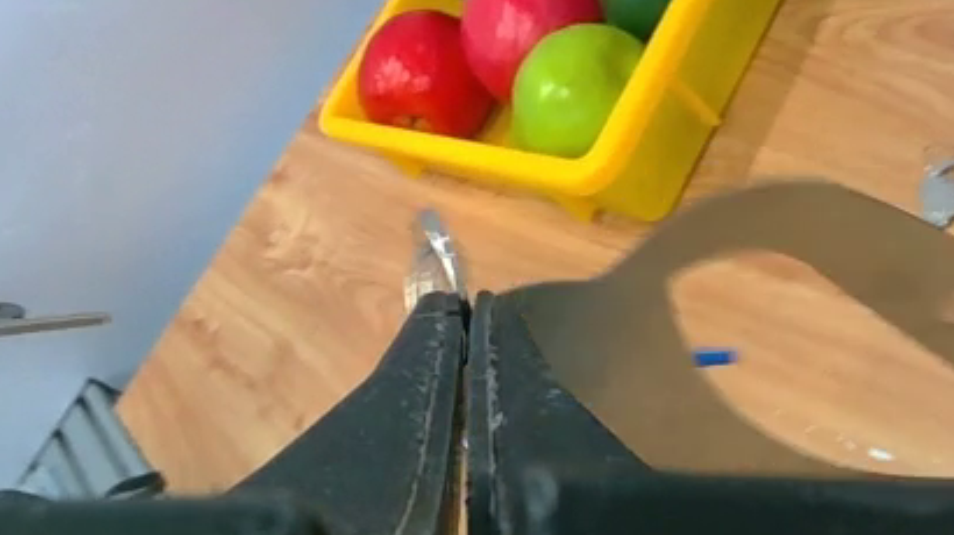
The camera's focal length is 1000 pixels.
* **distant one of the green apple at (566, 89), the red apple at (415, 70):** the red apple
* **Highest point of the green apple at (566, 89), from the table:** 72 mm
